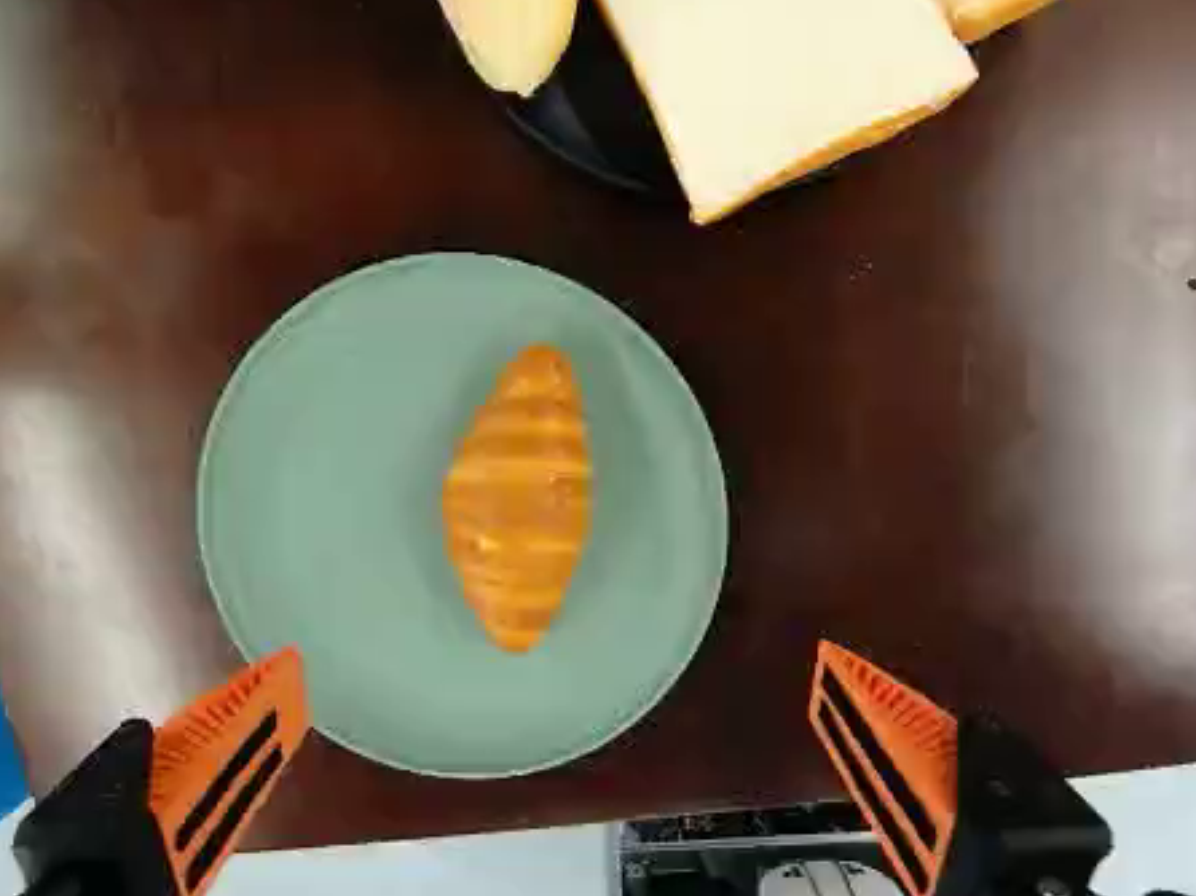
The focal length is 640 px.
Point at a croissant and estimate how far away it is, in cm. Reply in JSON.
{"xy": [518, 502], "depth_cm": 27.4}
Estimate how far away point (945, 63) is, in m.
0.229
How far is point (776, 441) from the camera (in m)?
0.307
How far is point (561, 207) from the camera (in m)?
0.293
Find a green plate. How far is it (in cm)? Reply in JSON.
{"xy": [315, 575], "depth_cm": 32.4}
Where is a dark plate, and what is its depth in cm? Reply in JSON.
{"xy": [580, 135], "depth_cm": 28.0}
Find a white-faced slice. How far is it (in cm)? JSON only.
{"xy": [781, 22], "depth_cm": 23.6}
